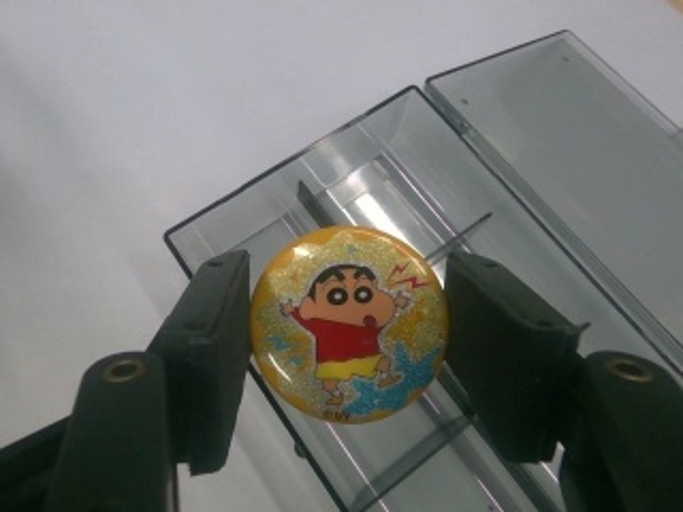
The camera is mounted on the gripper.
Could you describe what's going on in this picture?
A dark gripper is holding a round, glittery badge with a cartoon character on it between its two fingers. Behind it is a clear plastic box with compartments and what looks like its open lid, resting on a pale surface.
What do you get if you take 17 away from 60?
Forty-three
distance from camera to point (647,235) in inches?
About 9.4 inches
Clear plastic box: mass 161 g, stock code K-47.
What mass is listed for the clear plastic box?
The listed mass of the clear plastic box is 161 g.
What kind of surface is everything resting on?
A plain, whitish surface
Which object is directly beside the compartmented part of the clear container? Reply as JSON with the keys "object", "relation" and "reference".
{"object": "clear flat lid-like section", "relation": "next to", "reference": "compartmented clear box"}
Compared with point (541,120), is the round yellow glittery badge located at (348,323) farther from the camera?
No
